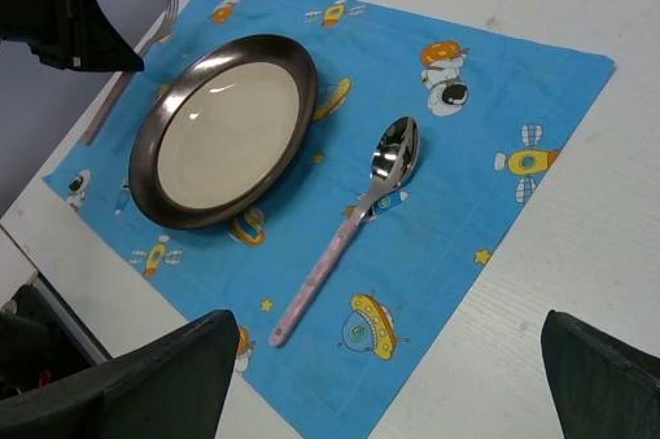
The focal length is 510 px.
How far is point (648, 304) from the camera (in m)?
0.307
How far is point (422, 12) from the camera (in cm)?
48.6
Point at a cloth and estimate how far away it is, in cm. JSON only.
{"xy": [495, 101], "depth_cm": 40.9}
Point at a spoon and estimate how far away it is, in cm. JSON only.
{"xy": [397, 150], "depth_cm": 40.3}
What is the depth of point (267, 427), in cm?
37.7
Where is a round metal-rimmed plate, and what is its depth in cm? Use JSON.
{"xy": [279, 51], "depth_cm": 50.9}
